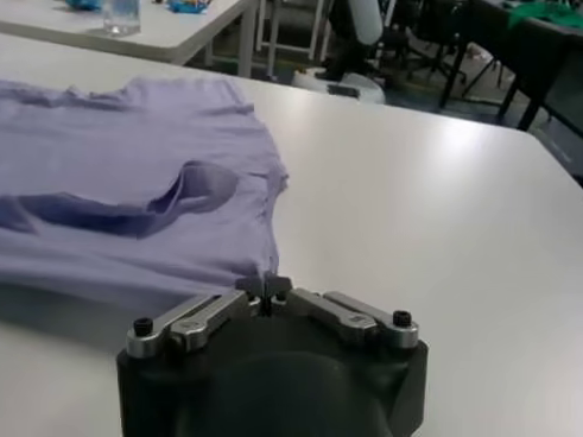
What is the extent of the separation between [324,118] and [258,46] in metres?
3.384

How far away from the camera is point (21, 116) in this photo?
0.413m

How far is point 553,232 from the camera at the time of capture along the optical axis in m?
0.406

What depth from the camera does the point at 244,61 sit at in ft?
5.975

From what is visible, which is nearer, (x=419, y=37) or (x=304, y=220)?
(x=304, y=220)

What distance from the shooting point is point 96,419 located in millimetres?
195

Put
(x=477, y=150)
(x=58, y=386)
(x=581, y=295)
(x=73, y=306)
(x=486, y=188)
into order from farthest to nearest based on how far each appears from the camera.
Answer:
(x=477, y=150) > (x=486, y=188) > (x=581, y=295) > (x=73, y=306) > (x=58, y=386)

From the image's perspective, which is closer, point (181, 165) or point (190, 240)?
point (190, 240)

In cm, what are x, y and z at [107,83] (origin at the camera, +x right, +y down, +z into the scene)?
(-25.3, -18.5, 53.0)

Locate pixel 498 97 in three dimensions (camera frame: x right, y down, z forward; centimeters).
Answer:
(174.6, -102.0, 341.1)

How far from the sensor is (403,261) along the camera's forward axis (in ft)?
1.091

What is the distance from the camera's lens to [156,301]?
0.258m

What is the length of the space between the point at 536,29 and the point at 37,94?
2226mm

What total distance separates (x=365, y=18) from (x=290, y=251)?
6.836 feet

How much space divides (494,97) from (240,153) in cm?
359.3

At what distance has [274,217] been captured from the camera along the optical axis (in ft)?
1.155

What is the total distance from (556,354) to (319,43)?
3849 millimetres

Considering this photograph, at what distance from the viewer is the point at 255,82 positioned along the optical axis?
0.613 meters

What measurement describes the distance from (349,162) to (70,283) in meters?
0.319

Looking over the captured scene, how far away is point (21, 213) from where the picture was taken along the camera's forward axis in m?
0.278

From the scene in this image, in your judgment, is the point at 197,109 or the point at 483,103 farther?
the point at 483,103

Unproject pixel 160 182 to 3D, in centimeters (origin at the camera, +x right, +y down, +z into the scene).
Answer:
(-11.9, -3.3, 35.3)

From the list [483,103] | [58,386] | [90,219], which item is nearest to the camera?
[58,386]
